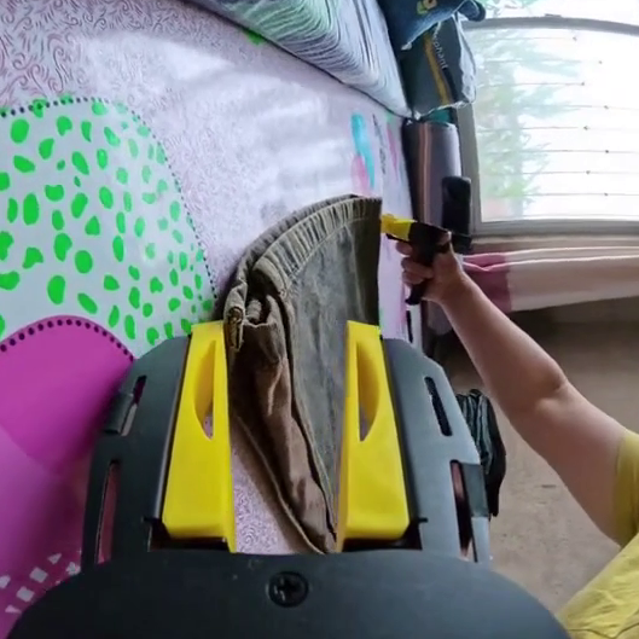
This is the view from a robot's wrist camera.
Input: Depth estimate for point (558, 541), please. (Unit: millimeters) Roughly is fine. Format: JSON
Output: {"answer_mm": 1048}
Input: which is deeper point (482, 245) or point (509, 507)
Format: JSON
Output: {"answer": "point (482, 245)"}
Input: Point (162, 441) closer than point (180, 174)? Format: JSON
Output: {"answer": true}
Input: Tell me how far into the scene point (149, 471) sits, measured from the camera. (Unit: millimeters) Roughly is fine. Format: JSON
Output: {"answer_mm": 69}
Input: Quick one: depth of point (59, 350) (millimeters)? Roughly is fine. Format: JSON
Output: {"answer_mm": 102}
Input: If you measured straight from point (482, 245) to point (149, 471) with a ruler, what would you get (millimeters)? Roughly is fine. Format: JSON
Output: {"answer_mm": 2414}
